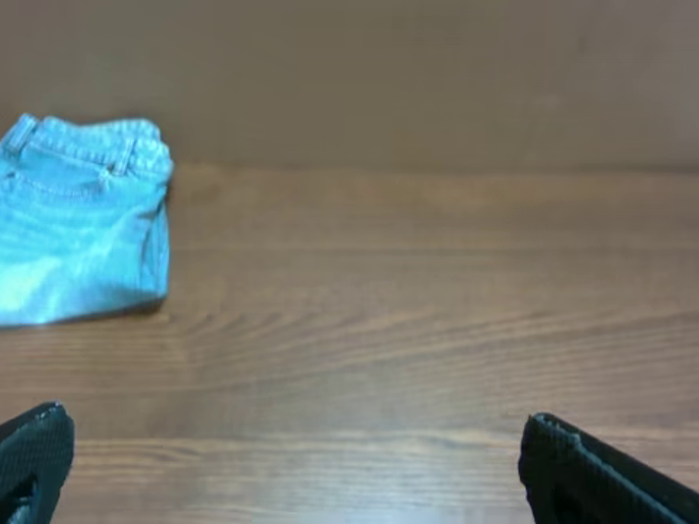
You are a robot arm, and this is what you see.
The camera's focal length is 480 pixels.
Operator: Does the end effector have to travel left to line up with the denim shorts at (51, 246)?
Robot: Yes
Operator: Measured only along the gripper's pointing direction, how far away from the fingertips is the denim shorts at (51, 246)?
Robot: About 352 mm, forward only.
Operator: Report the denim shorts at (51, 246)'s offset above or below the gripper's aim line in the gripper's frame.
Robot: It's 117 mm down in the gripper's frame.
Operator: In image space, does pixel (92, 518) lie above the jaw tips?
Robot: No.
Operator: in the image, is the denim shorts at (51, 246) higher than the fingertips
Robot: Yes.
